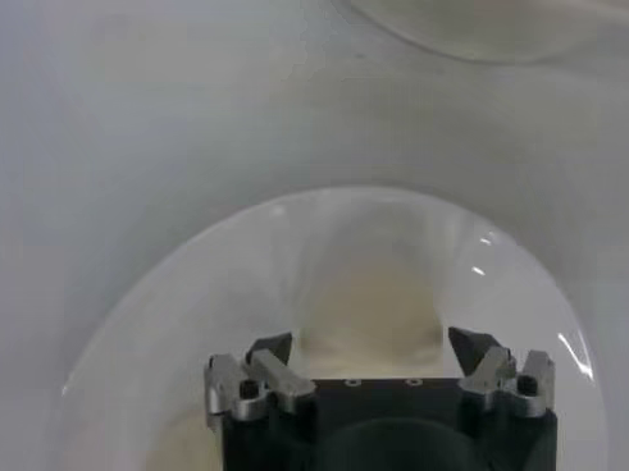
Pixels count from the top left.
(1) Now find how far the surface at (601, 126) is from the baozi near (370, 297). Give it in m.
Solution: 0.199m
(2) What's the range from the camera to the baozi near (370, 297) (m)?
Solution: 0.240m
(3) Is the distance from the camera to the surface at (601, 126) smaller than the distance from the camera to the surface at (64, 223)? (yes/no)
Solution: no
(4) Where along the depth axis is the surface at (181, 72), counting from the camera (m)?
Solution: 0.240m
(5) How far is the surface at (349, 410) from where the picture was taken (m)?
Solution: 0.148m
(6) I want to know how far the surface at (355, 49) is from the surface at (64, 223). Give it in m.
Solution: 0.187m
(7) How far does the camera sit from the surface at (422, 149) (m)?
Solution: 0.255m
